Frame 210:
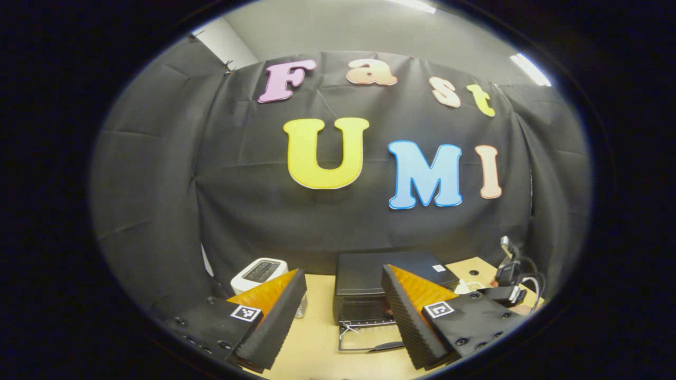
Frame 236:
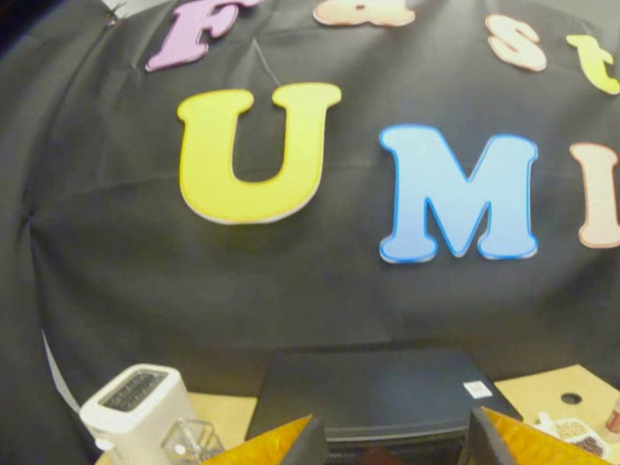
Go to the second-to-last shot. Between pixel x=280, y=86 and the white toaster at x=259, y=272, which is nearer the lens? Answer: The white toaster at x=259, y=272
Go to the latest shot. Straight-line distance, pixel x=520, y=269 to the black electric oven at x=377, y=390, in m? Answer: ~0.440 metres
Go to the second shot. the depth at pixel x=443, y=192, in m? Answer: ~0.593 metres
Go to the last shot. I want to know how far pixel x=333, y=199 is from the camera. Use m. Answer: ~0.613 metres
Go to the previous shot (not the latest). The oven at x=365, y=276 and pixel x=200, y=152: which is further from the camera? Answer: Pixel x=200, y=152
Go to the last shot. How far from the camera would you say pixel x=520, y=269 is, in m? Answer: ~0.567 metres
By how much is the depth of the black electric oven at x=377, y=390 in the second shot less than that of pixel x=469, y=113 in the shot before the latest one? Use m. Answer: 0.242 metres
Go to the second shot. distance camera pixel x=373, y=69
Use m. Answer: ~0.615 metres
